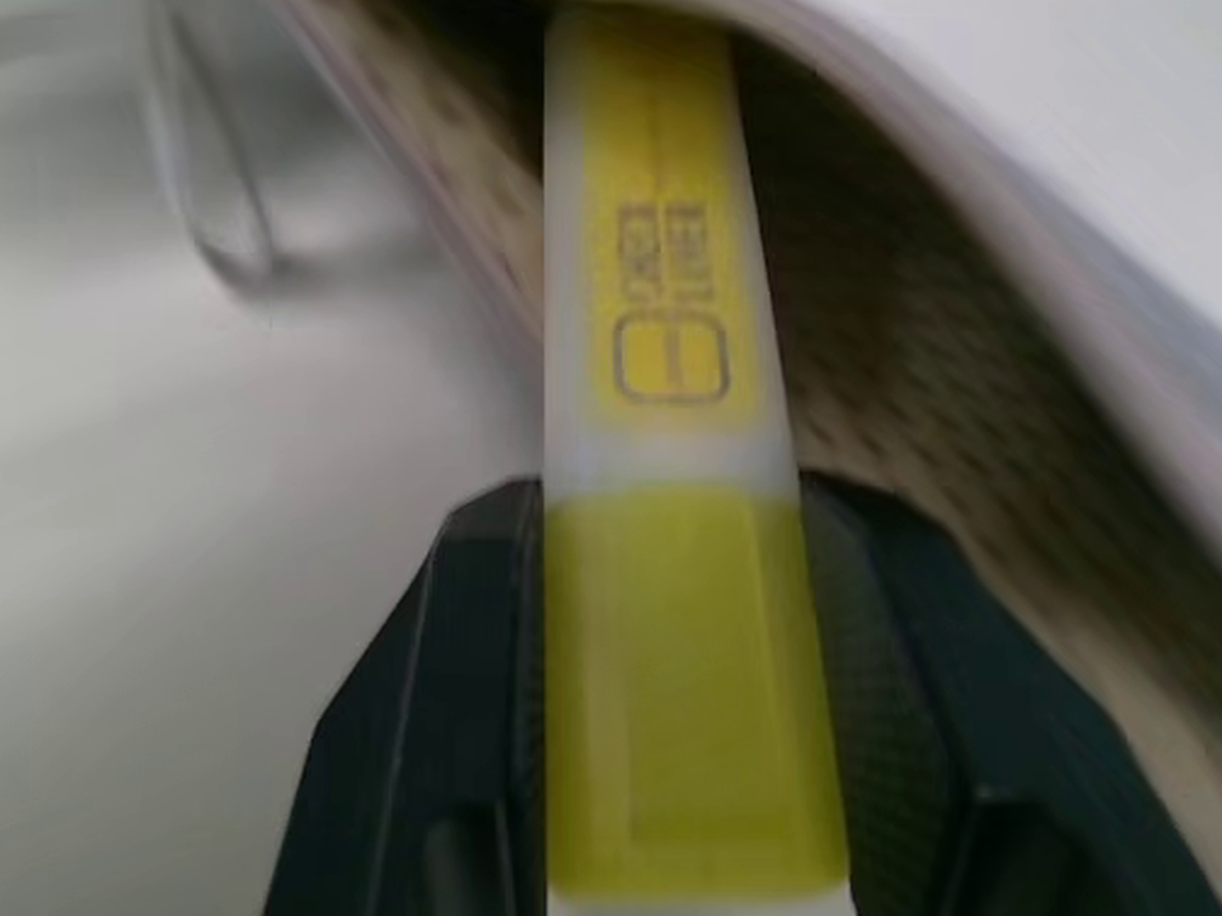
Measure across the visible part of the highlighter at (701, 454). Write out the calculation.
Real size ≈ 2.4 cm
Endpoints: (544, 456), (792, 453)
Size in pixels = √((792 − 544)² + (456 − 453)²) = 248 px
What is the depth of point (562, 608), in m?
0.085
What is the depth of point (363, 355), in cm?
17.0
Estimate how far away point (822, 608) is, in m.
0.083
